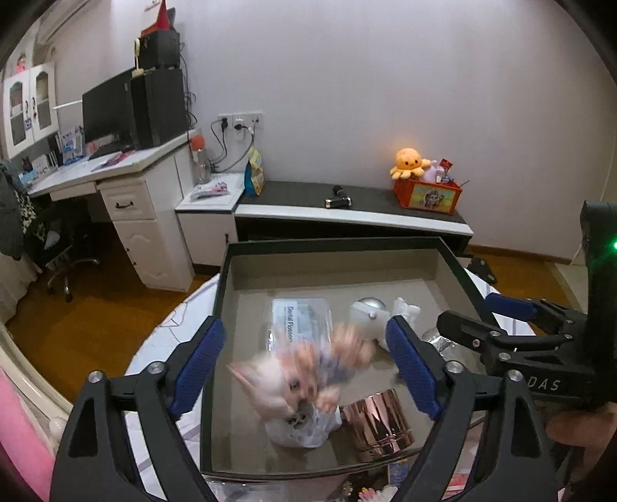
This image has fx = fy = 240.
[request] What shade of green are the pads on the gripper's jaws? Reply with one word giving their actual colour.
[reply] Blue
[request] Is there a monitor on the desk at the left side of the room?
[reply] Yes, a black one.
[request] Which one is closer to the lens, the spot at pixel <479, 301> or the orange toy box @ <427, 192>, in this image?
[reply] the spot at pixel <479, 301>
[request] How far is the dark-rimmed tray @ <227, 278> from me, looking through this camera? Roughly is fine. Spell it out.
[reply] twenty-five centimetres
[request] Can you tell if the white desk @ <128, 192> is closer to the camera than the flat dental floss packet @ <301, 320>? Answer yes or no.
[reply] no
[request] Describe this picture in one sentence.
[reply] A gripper reaches over a tray holding a shiny metallic tin, a clear packet and a few other small items, in a room with furniture along a plain wall.
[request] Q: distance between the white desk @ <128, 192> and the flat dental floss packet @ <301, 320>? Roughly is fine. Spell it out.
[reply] ninety-five centimetres
